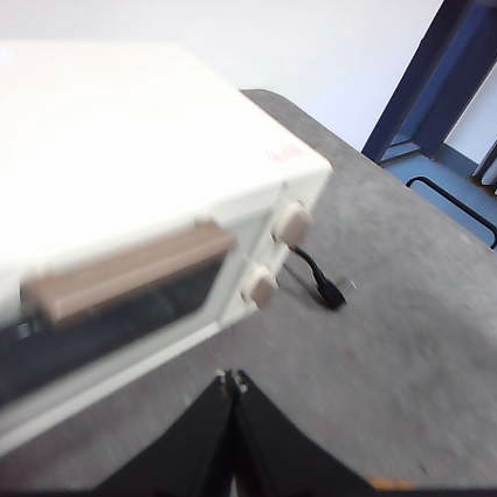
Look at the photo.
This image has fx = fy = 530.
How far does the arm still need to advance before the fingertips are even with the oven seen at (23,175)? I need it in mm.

192

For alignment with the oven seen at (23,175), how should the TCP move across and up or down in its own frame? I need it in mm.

left 116 / up 22

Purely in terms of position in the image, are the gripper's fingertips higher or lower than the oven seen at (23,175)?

lower

